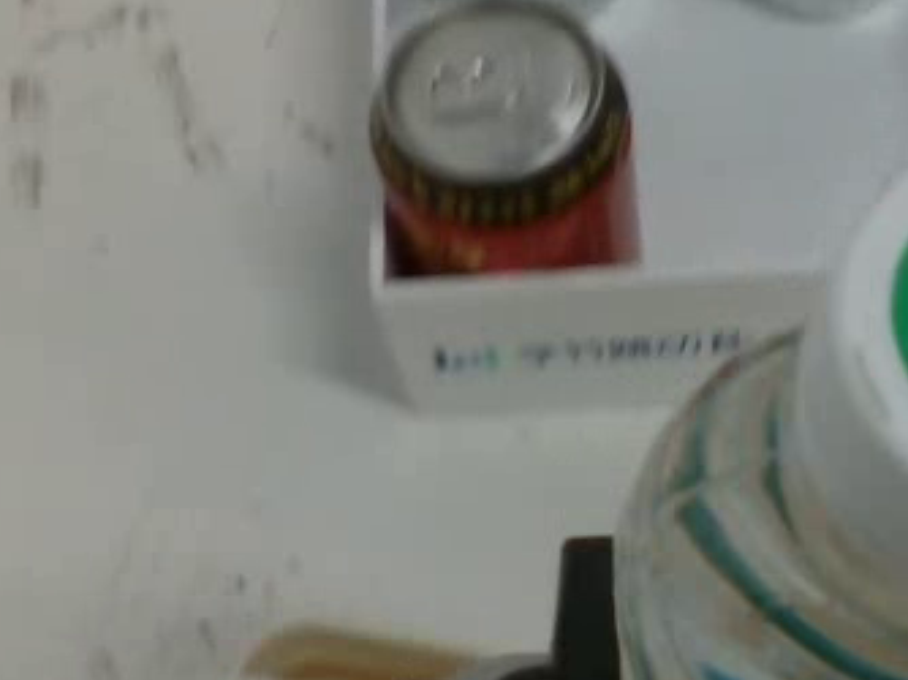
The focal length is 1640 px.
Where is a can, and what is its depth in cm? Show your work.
Pixel: (501, 110)
Endpoints: (373, 140), (631, 127)
Span in pixels = sqrt((631 - 373)^2 + (140 - 127)^2) = 258 px
Actual span ≈ 6.2 cm
Depth = focal length * actual span / span in pixels = 1640 * 6.2 / 258 = 39.4 cm
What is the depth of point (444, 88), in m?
0.390
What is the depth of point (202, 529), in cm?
47.3
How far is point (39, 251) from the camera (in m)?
0.513
